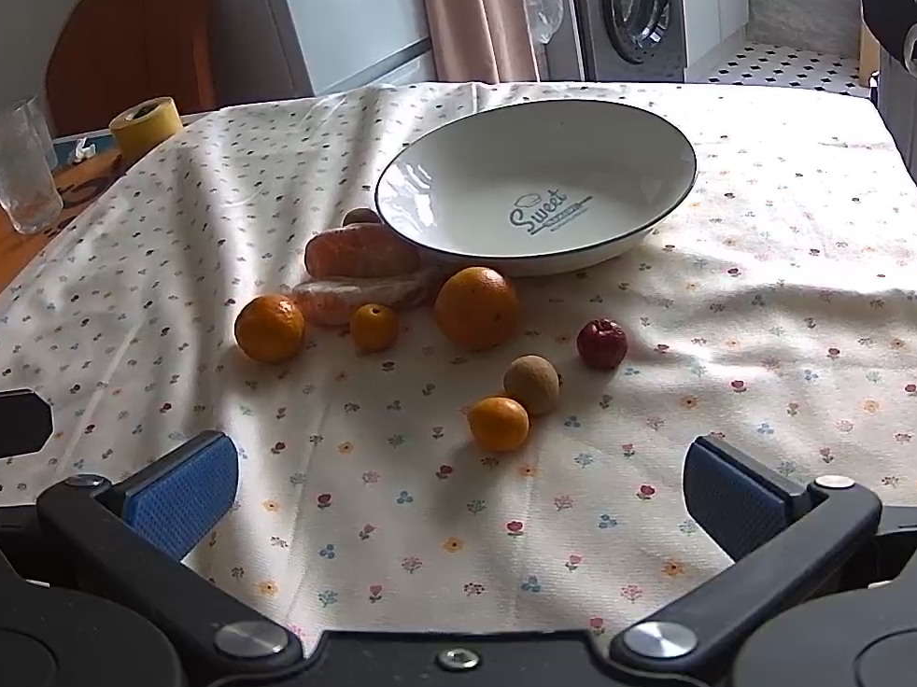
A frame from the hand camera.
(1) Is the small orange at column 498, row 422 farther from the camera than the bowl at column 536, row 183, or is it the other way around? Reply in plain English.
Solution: Of the small orange at column 498, row 422 and the bowl at column 536, row 183, the camera is farther from the bowl.
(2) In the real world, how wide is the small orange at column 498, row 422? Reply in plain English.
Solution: To grasp the small orange at column 498, row 422, the gripper must open about 2.7 cm.
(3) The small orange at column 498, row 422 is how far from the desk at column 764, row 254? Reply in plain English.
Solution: Between the desk at column 764, row 254 and the small orange at column 498, row 422, the distance is 19.6 cm.
